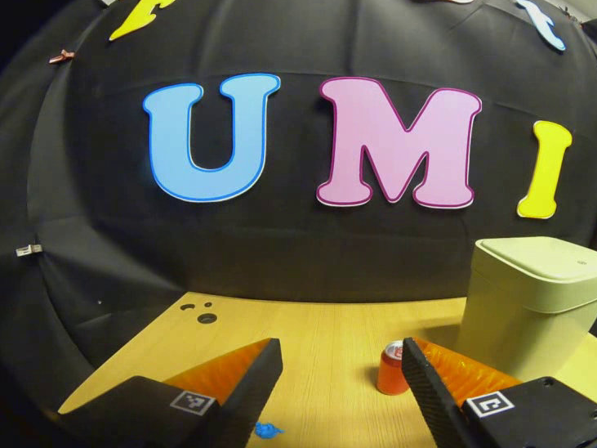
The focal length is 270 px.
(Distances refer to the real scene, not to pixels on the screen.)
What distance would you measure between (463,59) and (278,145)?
481 mm

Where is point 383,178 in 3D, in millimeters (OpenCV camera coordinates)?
(176, -109, 520)

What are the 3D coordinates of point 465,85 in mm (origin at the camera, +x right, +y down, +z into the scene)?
(347, -353, 410)

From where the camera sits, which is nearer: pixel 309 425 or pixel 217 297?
pixel 309 425

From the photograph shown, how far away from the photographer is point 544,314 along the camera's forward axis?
0.172 m

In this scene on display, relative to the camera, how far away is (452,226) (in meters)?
0.518

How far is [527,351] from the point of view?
19.1 centimetres

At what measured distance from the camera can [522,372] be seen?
0.648 ft

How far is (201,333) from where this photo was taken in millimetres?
548

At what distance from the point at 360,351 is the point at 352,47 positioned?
28.75 inches

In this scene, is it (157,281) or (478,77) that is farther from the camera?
(157,281)

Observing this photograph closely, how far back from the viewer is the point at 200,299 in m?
0.710

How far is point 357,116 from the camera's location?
484mm

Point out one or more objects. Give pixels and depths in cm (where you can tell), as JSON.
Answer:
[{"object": "pale cream desktop bin", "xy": [536, 297], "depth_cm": 18.2}, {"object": "wooden table", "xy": [323, 333], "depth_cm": 54.6}, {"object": "small blue crumpled paper", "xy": [266, 430]}, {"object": "orange pop can", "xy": [391, 373], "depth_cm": 32.3}]

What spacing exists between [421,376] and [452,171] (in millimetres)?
518

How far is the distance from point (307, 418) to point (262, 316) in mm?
345

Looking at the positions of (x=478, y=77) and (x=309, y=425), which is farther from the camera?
(x=478, y=77)

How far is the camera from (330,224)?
0.573 meters
